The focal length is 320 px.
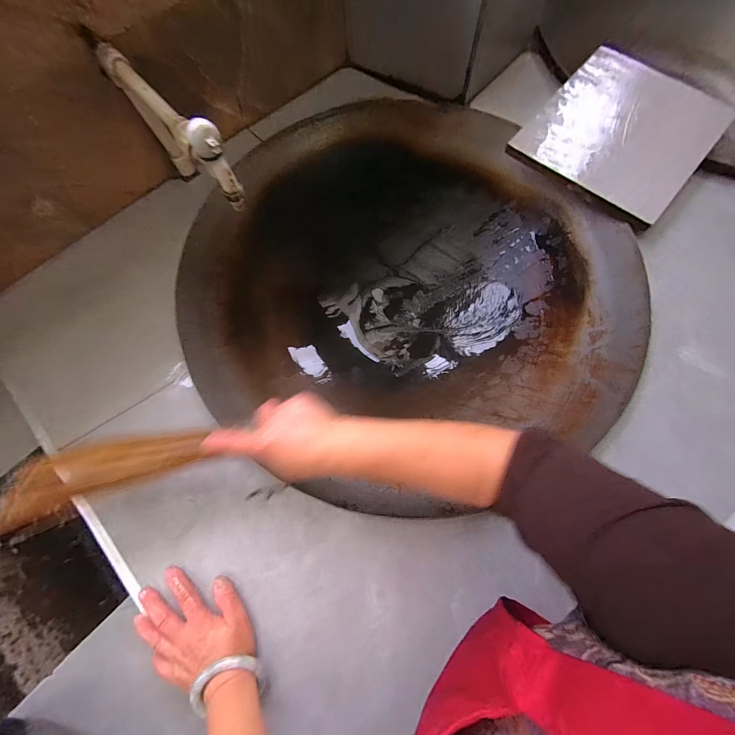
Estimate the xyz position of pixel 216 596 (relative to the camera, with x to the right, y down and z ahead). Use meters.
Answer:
(-0.182, 0.275, 0.381)

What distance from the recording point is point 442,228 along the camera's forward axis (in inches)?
29.26

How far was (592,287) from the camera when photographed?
0.587 meters

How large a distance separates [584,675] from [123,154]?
83.9cm

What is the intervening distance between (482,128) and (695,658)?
2.651 ft

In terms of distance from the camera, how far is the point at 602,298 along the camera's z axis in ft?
1.860

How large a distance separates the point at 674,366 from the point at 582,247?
0.867 feet

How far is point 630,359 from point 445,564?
0.407m

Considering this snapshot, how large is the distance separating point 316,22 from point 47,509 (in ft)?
2.956

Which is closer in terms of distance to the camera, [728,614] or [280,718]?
[728,614]

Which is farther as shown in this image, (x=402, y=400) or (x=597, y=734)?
(x=402, y=400)

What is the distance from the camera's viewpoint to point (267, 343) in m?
0.601

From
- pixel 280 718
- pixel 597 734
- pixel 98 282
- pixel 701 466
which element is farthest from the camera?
pixel 98 282

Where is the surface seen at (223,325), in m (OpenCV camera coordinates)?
(-0.250, -0.074, 0.552)

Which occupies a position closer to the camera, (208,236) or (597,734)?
(597,734)

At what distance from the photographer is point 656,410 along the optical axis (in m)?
0.475

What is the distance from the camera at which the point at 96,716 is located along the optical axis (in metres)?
0.414

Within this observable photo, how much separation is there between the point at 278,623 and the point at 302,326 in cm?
48.3

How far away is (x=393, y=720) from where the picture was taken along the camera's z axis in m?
0.355

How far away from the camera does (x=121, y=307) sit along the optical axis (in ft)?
1.987

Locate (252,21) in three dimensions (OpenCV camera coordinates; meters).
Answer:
(-0.193, -0.581, 0.532)

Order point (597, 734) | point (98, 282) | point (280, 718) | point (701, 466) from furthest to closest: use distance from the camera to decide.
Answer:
point (98, 282)
point (701, 466)
point (280, 718)
point (597, 734)

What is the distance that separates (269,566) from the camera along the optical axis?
0.409m
